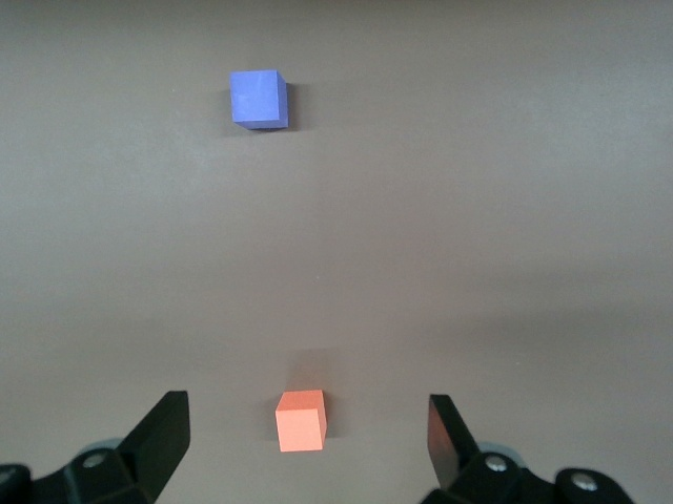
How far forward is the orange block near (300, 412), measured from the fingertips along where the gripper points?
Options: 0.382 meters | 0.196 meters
0.382 meters
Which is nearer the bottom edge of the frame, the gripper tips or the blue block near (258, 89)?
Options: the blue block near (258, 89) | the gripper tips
the gripper tips
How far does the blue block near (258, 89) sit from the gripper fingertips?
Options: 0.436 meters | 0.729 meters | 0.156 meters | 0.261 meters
0.436 meters
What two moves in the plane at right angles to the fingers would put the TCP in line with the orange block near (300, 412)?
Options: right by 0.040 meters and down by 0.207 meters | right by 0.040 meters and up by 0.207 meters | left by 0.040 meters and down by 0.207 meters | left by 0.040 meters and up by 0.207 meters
left by 0.040 meters and down by 0.207 meters
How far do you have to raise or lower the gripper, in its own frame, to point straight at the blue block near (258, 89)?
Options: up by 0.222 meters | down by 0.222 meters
up by 0.222 meters
